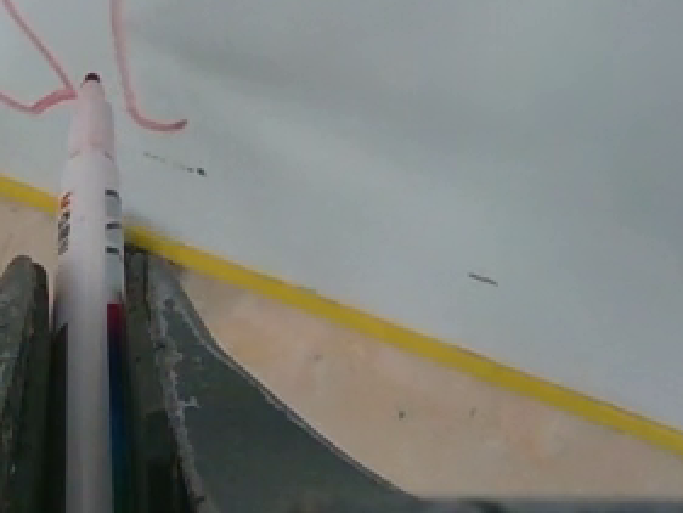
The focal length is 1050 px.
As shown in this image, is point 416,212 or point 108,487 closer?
point 108,487

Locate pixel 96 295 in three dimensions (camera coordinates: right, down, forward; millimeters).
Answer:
(-32, 5, 133)

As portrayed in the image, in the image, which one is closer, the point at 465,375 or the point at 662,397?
the point at 662,397

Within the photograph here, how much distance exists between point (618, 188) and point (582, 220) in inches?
0.40

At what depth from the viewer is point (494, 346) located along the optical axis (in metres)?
0.242

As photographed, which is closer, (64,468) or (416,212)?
(64,468)

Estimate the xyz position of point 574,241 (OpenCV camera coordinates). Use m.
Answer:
(0.043, -0.003, 0.215)

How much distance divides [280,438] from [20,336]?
3.5cm

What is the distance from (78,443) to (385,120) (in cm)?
11.5

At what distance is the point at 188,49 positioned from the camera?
0.210 m

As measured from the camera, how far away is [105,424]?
113 millimetres

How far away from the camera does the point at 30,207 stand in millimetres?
275

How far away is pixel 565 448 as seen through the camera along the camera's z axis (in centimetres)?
26.8

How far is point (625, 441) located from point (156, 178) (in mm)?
125

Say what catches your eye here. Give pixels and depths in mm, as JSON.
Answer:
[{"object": "marker", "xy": [86, 227], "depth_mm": 149}]

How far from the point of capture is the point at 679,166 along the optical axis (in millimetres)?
197

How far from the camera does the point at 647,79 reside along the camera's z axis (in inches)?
7.36

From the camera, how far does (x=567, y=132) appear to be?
19.9 centimetres
